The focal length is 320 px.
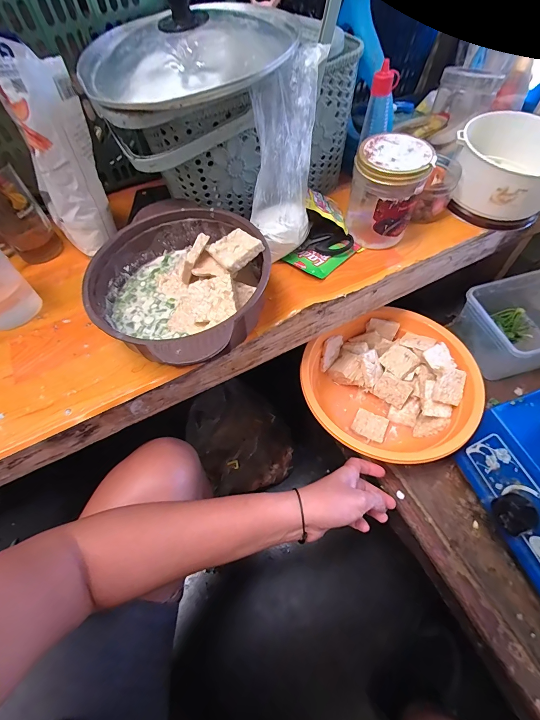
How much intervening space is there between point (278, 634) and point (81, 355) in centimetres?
78.8

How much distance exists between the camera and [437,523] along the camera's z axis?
47.6cm

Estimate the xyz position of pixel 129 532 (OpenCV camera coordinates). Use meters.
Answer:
(-0.138, 0.170, 0.313)

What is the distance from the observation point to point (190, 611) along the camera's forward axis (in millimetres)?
774

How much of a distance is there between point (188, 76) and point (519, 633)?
0.753 metres

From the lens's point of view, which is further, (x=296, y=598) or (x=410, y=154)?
(x=296, y=598)

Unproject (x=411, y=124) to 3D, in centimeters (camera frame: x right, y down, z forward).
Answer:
(22.2, -37.2, 50.0)

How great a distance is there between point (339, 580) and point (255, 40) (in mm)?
992

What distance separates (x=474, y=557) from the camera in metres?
0.447

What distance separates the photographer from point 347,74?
16.00 inches

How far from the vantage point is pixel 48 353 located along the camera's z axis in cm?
40.6

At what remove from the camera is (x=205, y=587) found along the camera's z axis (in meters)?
0.793

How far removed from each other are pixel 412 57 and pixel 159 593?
1.076 metres

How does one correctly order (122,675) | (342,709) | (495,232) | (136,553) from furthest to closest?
(342,709), (495,232), (122,675), (136,553)

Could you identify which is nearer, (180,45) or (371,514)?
(180,45)

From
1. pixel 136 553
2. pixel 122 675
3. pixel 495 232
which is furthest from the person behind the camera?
pixel 495 232

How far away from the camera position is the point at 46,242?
508mm

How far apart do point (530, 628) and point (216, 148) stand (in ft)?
2.348

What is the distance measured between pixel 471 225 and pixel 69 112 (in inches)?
21.82

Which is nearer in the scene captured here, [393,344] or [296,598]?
[393,344]

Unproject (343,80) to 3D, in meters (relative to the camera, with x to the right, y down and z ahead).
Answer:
(0.095, -0.359, 0.409)

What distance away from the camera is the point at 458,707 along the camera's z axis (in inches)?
23.79

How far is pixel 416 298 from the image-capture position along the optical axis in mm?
814
